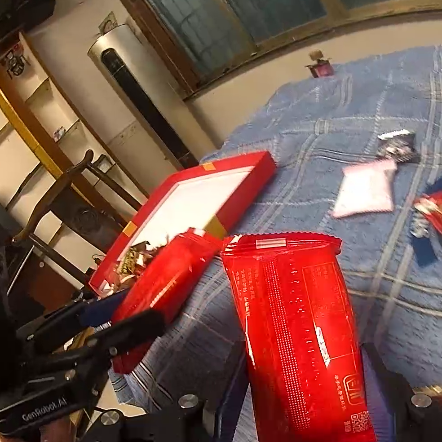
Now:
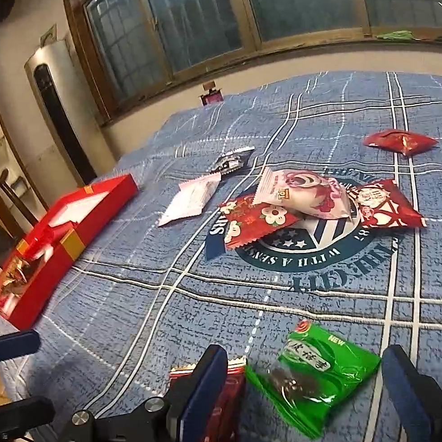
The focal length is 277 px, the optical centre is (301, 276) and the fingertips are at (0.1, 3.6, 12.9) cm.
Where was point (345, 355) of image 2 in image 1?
out of view
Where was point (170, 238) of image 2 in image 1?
[356, 233]
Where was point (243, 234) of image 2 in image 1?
out of view
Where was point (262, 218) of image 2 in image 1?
out of view
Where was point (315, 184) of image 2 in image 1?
out of view
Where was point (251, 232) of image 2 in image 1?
out of view
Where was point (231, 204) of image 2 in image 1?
[429, 202]
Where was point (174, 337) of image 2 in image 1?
[405, 356]
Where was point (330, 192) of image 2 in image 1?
out of view
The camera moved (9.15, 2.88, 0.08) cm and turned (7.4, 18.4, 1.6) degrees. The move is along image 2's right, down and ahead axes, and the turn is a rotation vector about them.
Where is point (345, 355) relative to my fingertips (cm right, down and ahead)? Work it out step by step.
Same point in image 1: out of view, so can't triangulate
Depth by eye ~ 12.1 cm
Right of the camera ~ 2.0 cm
Down from the camera ~ 3.6 cm
From the fingertips = (right, down, depth) - fingertips = (2.0, 3.6, 12.1) - (0.1, 3.6, 12.9) = (1.9, 0.0, -0.8) cm
Between the fingers? yes
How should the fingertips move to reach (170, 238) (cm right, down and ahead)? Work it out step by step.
Same point in image 1: (356, 233)
Lens distortion: too large to triangulate
Depth by eye ~ 23.2 cm
Right of the camera ~ -12.1 cm
Down from the camera ~ -3.5 cm
From the fingertips = (right, down, depth) - fingertips = (-12.1, -3.5, 23.2) - (0.1, 3.6, 12.9) = (-12.2, -7.1, 10.3) cm
Between the fingers? no
